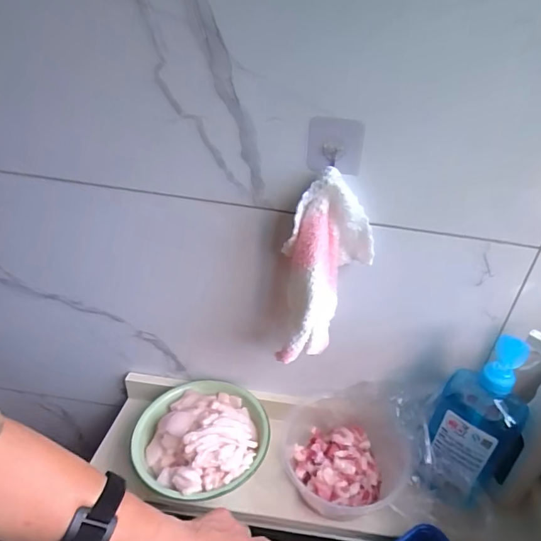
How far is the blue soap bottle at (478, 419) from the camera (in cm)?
50.5
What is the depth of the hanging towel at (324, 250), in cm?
44.6
